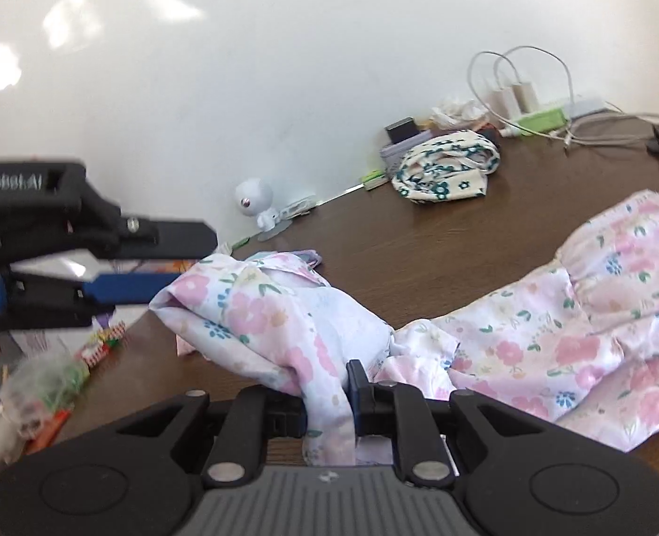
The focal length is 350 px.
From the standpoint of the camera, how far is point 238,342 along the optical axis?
9.5 centimetres

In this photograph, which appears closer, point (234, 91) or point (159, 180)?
point (234, 91)

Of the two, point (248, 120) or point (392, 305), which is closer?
point (392, 305)

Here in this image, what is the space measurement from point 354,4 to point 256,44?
22.0cm

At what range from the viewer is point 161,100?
2.431 ft

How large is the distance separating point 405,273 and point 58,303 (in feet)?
0.92

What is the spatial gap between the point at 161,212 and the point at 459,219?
0.84 meters

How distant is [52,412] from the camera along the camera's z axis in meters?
0.47

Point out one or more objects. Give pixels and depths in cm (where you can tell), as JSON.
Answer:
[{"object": "brown table", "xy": [425, 248], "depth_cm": 34.5}, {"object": "pink floral garment", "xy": [566, 323]}]

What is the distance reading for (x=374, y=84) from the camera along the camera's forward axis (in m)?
0.62

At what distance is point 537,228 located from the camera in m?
0.27

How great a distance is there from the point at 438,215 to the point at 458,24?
0.42 meters

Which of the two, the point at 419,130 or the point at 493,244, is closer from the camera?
the point at 493,244

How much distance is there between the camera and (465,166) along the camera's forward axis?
0.42m

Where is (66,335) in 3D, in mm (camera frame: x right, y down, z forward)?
(-1515, 366, 1574)

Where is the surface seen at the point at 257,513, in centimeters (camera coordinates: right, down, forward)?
(-1.1, 3.7, 4.3)

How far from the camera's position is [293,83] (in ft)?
2.15

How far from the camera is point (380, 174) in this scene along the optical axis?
664 mm
